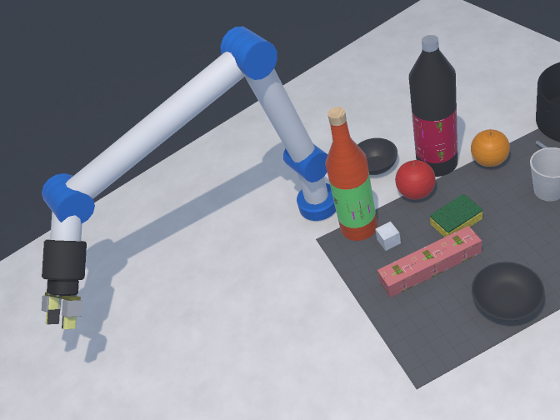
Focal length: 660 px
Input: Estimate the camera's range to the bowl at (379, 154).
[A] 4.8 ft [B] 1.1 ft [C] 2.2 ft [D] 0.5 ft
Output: A
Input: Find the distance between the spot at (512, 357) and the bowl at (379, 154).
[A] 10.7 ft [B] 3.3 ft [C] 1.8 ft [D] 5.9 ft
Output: C
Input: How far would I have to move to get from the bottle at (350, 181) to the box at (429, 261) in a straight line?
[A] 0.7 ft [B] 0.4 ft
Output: A
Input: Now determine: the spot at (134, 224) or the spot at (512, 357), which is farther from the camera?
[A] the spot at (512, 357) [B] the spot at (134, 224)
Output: B
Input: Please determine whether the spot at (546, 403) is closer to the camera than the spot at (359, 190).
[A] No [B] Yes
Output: B
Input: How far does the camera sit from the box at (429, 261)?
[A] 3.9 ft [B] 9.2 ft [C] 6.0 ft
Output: A
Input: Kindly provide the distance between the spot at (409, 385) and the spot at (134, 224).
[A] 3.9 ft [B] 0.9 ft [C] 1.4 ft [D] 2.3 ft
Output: D
